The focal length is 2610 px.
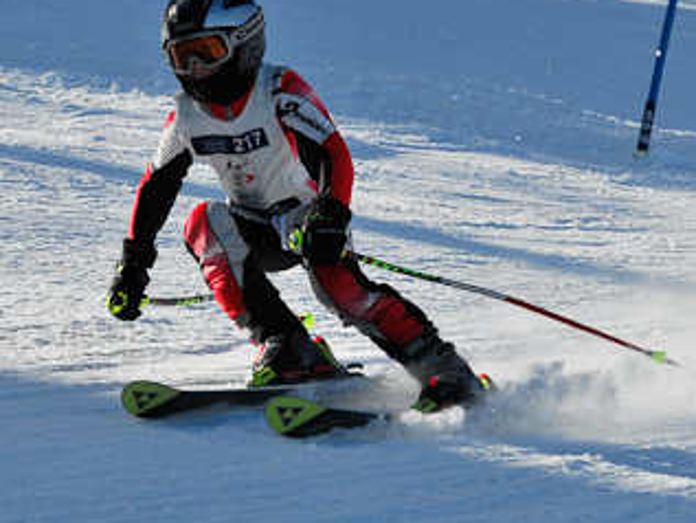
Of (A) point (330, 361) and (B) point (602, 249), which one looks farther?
(B) point (602, 249)

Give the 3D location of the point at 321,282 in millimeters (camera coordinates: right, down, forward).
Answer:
(-91, 72, 9056)

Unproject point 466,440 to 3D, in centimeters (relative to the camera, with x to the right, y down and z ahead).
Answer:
(39, 58, 856)

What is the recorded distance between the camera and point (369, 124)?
20.0 meters

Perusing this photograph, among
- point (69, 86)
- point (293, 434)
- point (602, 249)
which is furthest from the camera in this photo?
point (69, 86)

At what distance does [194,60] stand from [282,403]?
118 centimetres

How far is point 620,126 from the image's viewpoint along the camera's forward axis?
2087 centimetres

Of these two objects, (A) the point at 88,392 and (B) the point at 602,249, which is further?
(B) the point at 602,249

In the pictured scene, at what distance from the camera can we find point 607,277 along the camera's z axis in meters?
13.3

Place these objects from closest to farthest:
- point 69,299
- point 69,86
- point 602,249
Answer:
point 69,299
point 602,249
point 69,86

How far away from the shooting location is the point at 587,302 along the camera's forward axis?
12.5 m

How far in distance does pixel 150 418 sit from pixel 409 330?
961mm

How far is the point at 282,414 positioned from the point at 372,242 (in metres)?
5.93

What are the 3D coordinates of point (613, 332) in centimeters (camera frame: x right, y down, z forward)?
(117, 31, 1153)

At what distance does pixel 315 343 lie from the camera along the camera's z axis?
9527 millimetres

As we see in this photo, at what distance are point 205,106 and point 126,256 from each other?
595mm

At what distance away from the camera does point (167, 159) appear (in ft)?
30.9

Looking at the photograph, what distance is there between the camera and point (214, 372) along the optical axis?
10082 millimetres

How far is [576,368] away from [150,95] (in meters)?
10.9

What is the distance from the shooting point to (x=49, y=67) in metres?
22.2

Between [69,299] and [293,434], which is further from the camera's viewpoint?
[69,299]

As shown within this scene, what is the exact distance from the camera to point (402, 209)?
15.7m

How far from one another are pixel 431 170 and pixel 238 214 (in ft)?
26.7
